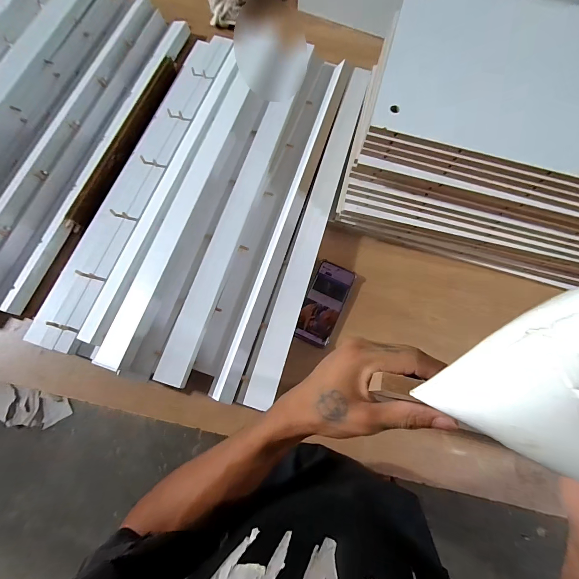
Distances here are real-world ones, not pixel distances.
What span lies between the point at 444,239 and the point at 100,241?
25.92 inches

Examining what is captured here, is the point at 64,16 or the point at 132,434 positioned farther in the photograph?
the point at 132,434

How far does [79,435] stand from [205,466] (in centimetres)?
138.7

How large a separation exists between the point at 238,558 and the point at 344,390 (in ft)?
0.441

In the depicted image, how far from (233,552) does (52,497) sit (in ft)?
5.205

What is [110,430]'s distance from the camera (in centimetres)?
130.5

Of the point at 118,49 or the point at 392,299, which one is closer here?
the point at 392,299

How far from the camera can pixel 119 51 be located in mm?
691

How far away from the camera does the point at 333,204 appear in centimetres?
61.8

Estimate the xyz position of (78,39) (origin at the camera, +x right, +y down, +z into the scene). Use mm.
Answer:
(-460, -544, 654)

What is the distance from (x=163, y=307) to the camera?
1.692 ft

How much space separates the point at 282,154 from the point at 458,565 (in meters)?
1.857

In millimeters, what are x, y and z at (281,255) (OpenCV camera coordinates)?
(-15, -64, 565)

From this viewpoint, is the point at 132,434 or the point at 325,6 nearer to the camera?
the point at 325,6

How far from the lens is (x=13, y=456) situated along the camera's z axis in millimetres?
1288

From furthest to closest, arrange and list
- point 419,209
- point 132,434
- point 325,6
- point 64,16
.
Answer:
point 132,434
point 325,6
point 64,16
point 419,209

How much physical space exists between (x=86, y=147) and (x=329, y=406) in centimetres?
72.0

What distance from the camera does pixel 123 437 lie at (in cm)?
129.9

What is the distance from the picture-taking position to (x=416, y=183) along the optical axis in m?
0.508

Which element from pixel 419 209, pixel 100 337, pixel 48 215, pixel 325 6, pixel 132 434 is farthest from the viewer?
pixel 132 434

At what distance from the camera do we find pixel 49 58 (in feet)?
2.052

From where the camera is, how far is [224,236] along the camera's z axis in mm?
549

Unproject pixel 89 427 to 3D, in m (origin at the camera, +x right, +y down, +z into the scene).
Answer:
(-0.879, 0.605, 1.320)
